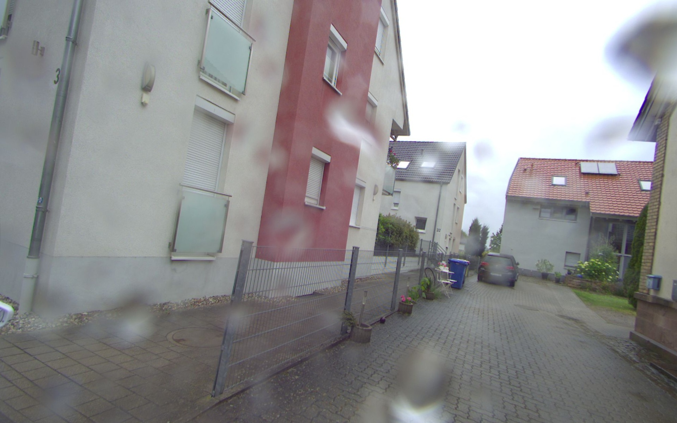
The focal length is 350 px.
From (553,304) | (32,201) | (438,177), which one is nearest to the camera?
(32,201)

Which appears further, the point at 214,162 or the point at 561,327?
the point at 561,327

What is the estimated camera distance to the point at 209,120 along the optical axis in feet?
20.0

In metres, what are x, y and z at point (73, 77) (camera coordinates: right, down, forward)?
(-3.27, -1.69, 4.27)

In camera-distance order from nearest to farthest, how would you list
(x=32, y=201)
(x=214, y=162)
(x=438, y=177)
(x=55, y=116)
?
(x=55, y=116) < (x=32, y=201) < (x=214, y=162) < (x=438, y=177)

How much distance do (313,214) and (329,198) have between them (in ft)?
2.60

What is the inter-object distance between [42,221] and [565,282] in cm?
2547

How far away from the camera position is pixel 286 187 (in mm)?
7158

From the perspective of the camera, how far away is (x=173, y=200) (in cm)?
545

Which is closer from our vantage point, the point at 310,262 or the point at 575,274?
the point at 310,262

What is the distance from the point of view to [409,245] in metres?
18.4

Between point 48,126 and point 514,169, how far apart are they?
105 feet

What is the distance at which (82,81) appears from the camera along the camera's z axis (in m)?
4.18

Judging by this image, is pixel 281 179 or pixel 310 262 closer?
pixel 281 179

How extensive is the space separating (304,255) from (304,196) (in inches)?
52.3

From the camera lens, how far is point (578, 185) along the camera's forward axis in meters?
26.4

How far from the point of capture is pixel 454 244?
102ft

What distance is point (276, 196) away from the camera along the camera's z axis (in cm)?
723

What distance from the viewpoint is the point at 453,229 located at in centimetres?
2953

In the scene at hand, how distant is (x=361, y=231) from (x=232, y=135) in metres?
6.68

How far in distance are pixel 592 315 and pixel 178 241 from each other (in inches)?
533

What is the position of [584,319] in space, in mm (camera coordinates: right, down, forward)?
(7886, 3071, 11236)

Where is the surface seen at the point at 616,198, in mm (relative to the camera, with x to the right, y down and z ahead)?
(19156, -1460, 24144)
